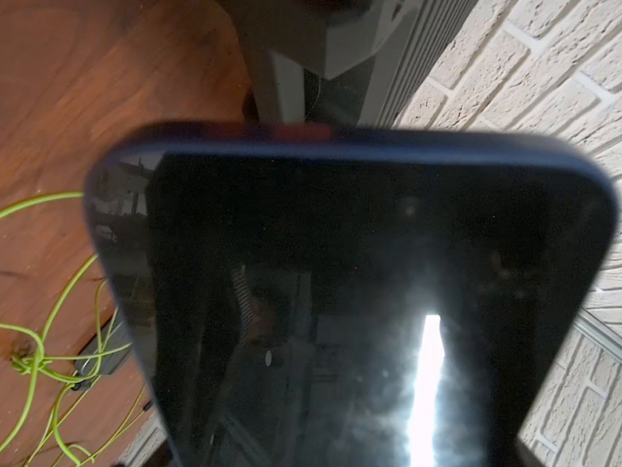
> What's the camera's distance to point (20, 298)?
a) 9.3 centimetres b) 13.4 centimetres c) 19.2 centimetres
c)
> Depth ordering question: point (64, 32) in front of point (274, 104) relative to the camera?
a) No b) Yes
b)
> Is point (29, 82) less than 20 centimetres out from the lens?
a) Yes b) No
a)
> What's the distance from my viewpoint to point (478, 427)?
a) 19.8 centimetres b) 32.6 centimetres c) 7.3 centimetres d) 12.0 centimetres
c)
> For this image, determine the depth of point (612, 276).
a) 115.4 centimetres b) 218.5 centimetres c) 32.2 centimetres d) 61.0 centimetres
d)
